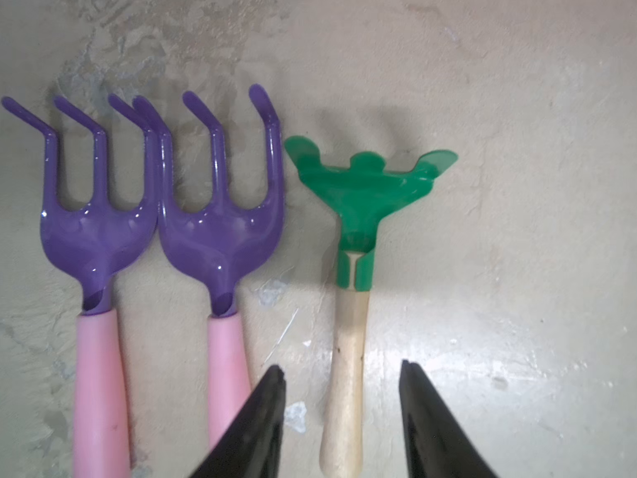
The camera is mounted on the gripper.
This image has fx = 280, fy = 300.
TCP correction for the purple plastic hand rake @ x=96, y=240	Left 14 cm, up 1 cm.
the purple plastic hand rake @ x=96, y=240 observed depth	16 cm.
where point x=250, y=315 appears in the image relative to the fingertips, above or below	Above.
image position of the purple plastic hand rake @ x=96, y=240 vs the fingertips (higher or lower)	Higher.
